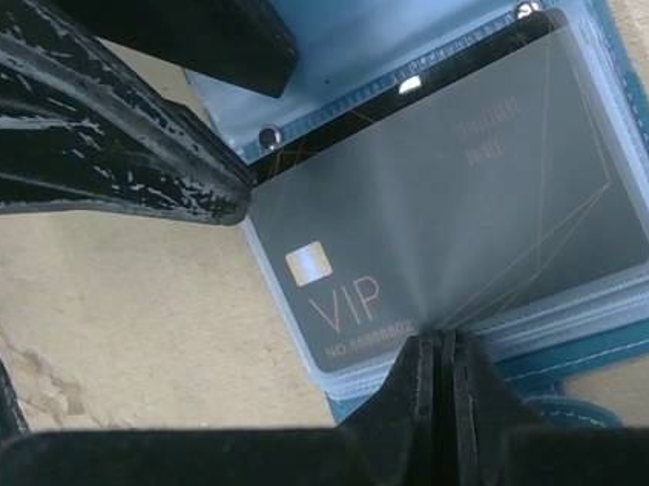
Between the spot at (118, 380) and the spot at (451, 34), which is nearer the lens?
The spot at (451, 34), by the look of it.
What's the camera depth reading for the spot at (444, 129)?
The depth is 13.9 cm.
What's the camera depth reading for the spot at (571, 259)?
Close to 13.1 cm.
If I'm looking through this camera, how far away is the spot at (568, 318)?
Looks like 13.6 cm.
From the camera, how far is the spot at (372, 443)?
Close to 8.2 cm.
